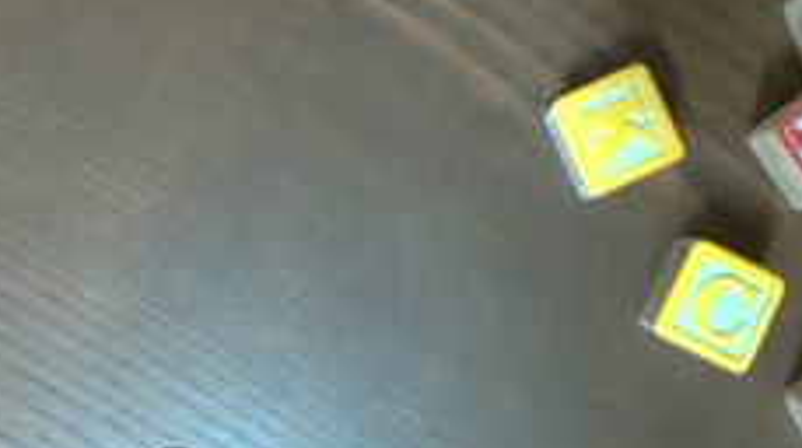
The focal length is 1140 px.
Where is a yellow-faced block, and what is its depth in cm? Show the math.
Location: (614, 131)
Endpoints: (561, 156), (663, 109)
Size in the image = √((663 − 561)² + (156 − 109)²) = 112 px
True size ≈ 3.2 cm
Distance = focal length × true size ÷ size in the image = 1140 × 3.2 ÷ 112 = 32.6 cm
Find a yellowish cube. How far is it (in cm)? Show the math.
Location: (716, 295)
Endpoints: (659, 276), (765, 329)
Size in the image = √((765 − 659)² + (329 − 276)²) = 119 px
True size ≈ 3.4 cm
Distance = focal length × true size ÷ size in the image = 1140 × 3.4 ÷ 119 = 32.6 cm
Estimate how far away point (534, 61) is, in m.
0.360
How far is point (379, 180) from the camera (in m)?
0.352
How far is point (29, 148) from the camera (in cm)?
34.5
